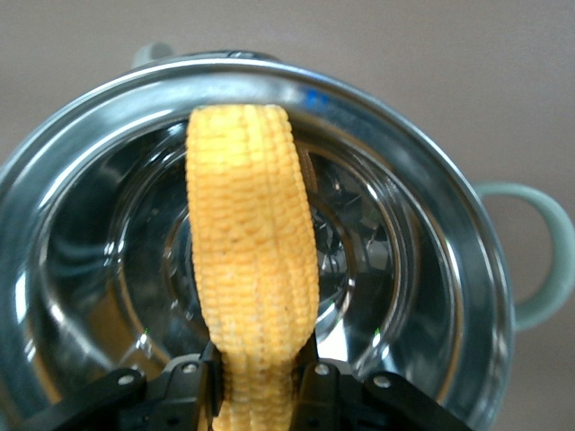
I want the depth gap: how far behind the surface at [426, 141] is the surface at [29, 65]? 4.9 inches
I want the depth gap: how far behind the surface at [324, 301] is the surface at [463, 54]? 1.3 inches
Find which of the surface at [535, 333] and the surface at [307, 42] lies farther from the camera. the surface at [535, 333]
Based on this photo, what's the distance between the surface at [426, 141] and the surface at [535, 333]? 9.8 inches
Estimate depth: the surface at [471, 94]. 9.9 inches
